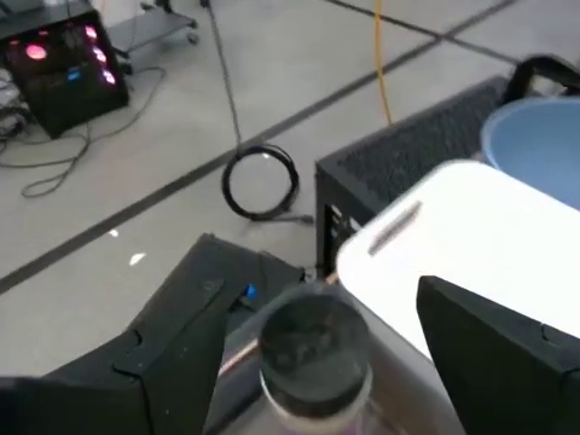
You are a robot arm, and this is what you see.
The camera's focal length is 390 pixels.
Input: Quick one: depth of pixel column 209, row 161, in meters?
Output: The camera is 1.722 m from pixel column 209, row 161.
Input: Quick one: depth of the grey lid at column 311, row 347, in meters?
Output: The camera is 0.146 m from the grey lid at column 311, row 347.
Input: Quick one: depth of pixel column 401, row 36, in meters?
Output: The camera is 2.452 m from pixel column 401, row 36.
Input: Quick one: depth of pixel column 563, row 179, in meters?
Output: The camera is 0.326 m from pixel column 563, row 179.
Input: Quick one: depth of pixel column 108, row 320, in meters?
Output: The camera is 1.229 m from pixel column 108, row 320.
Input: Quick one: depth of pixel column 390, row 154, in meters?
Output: The camera is 0.821 m from pixel column 390, row 154.
